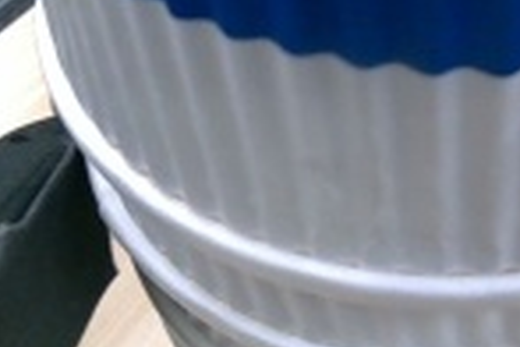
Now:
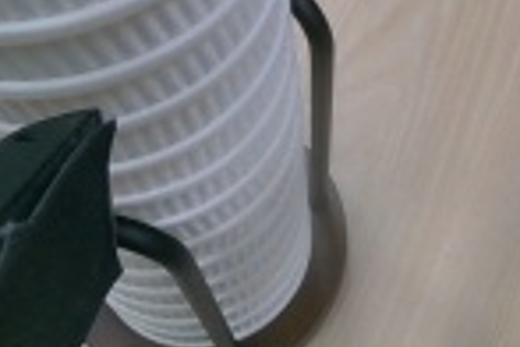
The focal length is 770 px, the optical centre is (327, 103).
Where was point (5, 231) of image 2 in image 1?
on the gripper
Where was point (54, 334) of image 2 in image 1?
on the gripper
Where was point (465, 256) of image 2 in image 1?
out of view
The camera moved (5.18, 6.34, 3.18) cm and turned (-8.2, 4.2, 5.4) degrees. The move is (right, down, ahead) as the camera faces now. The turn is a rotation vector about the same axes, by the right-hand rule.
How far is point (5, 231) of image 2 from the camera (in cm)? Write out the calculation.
Match in image 1: it moves with the camera, so can't triangulate
Estimated depth: about 7.3 cm
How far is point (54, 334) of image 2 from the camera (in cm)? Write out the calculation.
Match in image 1: it moves with the camera, so can't triangulate
Estimated depth: about 8.2 cm
